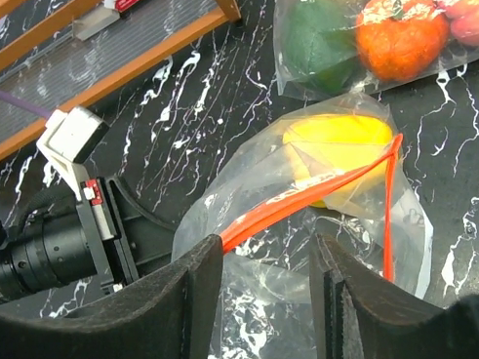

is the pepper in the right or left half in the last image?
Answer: right
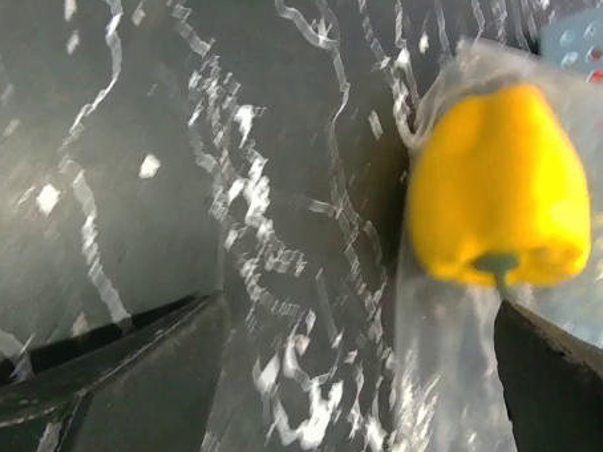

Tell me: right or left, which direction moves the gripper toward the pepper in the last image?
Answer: right
